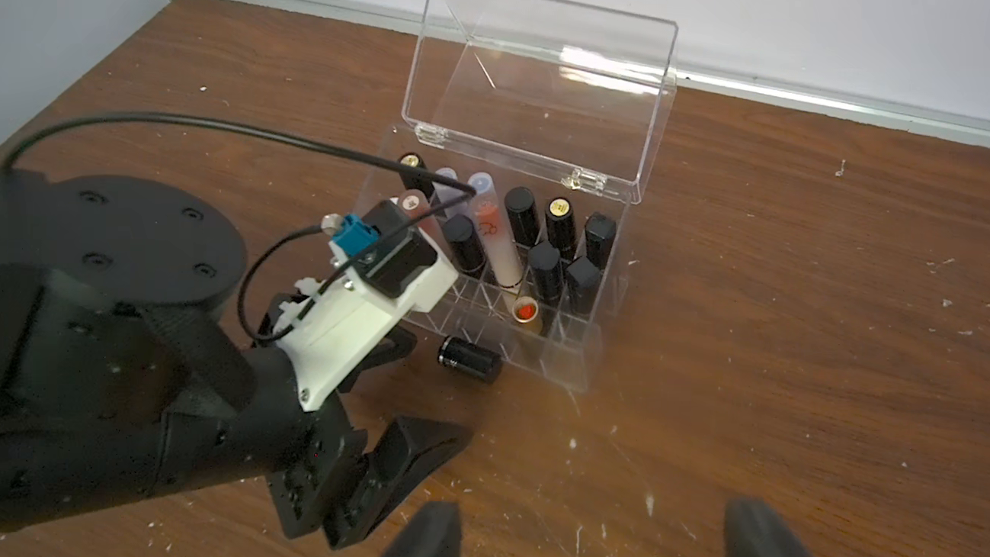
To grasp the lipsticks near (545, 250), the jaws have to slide left.
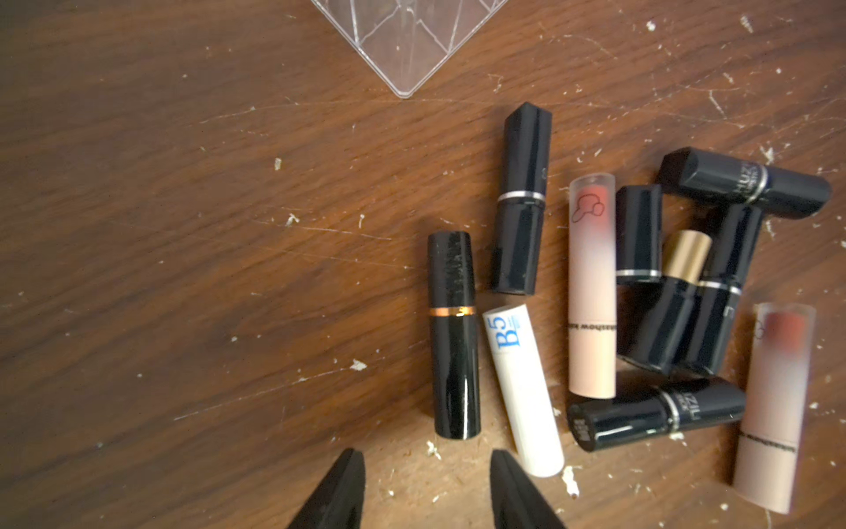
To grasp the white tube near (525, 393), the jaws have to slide right.
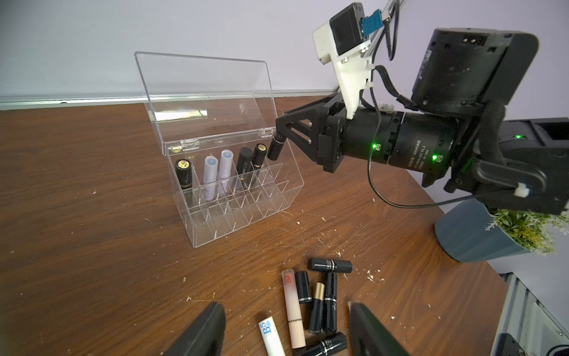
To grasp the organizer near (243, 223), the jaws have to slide left.
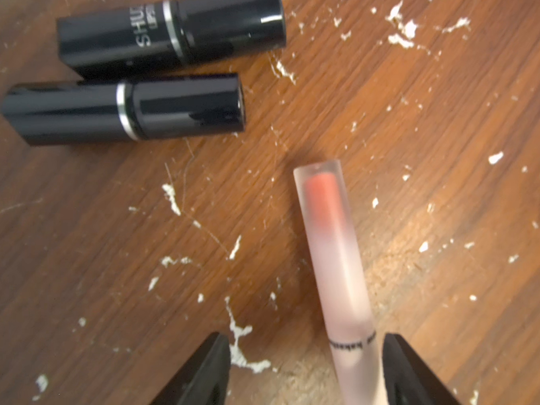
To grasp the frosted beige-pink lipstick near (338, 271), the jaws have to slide right.
